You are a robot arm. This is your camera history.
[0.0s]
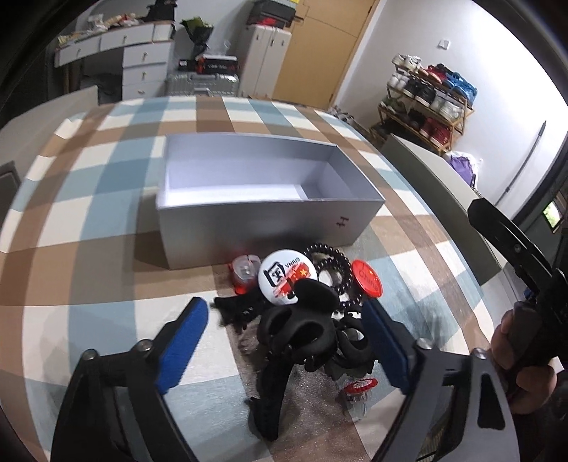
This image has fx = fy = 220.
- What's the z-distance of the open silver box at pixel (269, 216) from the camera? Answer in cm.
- Roughly 14.2 cm
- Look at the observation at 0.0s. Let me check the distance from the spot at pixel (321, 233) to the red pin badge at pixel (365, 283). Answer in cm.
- Roughly 5.9 cm
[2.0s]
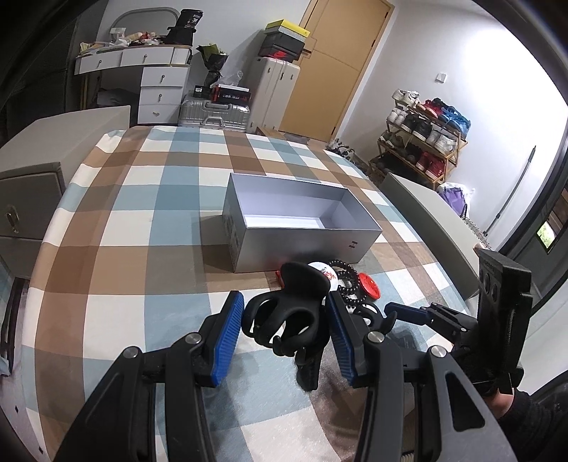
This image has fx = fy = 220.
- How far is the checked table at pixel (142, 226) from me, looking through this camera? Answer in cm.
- Roughly 21.9 cm
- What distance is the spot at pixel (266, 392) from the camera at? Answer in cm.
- Roughly 14.7 cm
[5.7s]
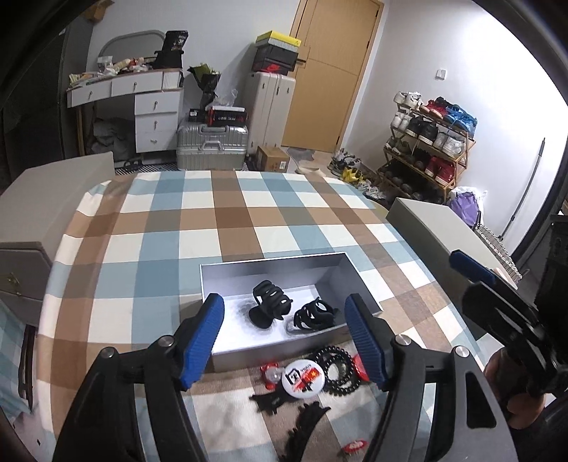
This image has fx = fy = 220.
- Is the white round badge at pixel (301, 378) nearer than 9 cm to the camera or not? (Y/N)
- N
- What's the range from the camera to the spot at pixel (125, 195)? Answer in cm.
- Roughly 35.5 cm
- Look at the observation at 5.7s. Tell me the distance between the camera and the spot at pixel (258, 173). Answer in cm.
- Roughly 54.2 cm
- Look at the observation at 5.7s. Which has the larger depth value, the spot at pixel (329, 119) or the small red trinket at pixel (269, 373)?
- The spot at pixel (329, 119)
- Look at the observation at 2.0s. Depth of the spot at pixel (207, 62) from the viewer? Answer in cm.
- Roughly 121.8 cm
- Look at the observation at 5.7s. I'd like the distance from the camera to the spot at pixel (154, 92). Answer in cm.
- Roughly 102.1 cm
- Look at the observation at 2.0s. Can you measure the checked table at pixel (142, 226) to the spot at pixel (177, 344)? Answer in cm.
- Roughly 20.5 cm
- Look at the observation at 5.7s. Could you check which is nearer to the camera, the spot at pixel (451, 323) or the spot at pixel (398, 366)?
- The spot at pixel (398, 366)
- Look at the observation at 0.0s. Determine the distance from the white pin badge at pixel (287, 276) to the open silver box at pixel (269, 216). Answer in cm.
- Roughly 4.3 cm
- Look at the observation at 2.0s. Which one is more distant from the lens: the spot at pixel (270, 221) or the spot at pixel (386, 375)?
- The spot at pixel (270, 221)
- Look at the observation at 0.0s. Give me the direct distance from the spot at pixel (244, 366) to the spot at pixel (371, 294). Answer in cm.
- Roughly 11.9 cm
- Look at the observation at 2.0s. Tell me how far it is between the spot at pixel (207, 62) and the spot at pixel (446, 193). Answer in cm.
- Roughly 202.5 cm
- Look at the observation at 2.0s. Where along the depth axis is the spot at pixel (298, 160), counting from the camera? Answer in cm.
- Roughly 51.1 cm
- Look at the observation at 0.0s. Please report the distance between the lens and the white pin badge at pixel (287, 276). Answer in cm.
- Roughly 15.1 cm
